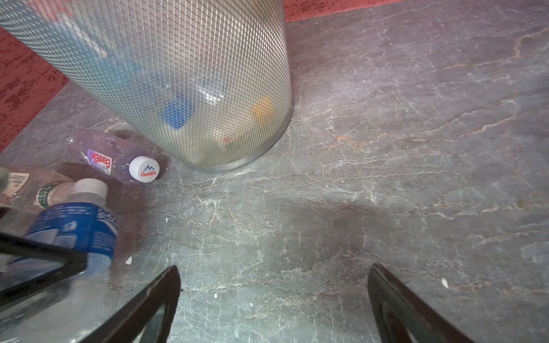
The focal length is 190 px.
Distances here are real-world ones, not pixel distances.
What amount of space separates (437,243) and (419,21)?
337 millimetres

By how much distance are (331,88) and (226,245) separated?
25.2 cm

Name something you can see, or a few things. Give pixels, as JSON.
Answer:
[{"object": "clear bottle", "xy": [116, 159]}]

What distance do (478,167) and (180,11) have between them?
0.29 meters

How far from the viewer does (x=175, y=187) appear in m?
0.27

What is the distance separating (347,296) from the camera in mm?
169

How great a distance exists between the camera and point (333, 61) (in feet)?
1.05

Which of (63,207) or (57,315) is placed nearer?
(63,207)

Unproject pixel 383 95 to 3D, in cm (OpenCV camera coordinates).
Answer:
(15.3, -9.0, 26.2)

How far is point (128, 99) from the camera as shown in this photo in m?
0.16

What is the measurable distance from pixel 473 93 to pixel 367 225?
0.680ft

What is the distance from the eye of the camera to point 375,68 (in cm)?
29.1

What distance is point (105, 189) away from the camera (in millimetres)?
265

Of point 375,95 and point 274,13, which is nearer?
point 274,13

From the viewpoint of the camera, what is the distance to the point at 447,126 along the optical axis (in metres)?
0.22

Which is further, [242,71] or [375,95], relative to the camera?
[375,95]

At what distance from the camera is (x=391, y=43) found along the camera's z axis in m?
0.31

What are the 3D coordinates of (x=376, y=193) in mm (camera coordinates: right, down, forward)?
(112, 26, 204)
